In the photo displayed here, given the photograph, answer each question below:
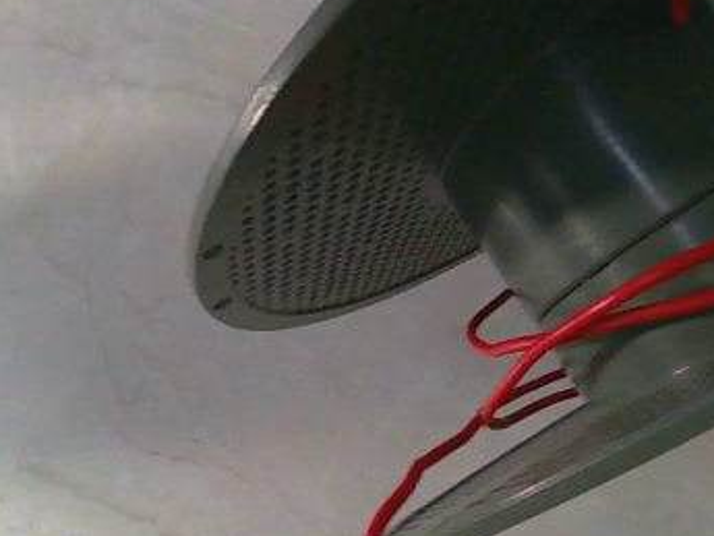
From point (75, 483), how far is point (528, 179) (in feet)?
0.831

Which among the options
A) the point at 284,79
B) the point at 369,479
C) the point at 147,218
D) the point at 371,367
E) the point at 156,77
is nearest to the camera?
the point at 284,79

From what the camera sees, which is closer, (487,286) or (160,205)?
(487,286)

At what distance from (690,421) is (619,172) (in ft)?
0.193

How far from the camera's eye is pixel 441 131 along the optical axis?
0.499 ft

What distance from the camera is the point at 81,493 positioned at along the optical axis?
32.6 cm

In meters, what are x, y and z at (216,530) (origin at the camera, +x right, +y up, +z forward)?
(-0.057, -0.106, 0.317)

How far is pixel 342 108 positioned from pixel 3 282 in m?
0.296

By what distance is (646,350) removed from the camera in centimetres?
14.3

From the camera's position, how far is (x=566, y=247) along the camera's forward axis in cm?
15.1

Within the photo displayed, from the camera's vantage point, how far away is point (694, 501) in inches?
12.47

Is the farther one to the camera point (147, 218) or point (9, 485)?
point (147, 218)

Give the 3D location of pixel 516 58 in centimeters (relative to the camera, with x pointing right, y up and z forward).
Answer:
(2.7, 3.5, 14.1)

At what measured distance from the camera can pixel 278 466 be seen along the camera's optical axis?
0.329 metres

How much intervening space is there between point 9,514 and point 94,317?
0.092m

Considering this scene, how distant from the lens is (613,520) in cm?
31.4

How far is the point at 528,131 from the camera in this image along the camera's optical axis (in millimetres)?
150

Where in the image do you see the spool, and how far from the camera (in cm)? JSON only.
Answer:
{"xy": [574, 104], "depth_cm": 14.5}
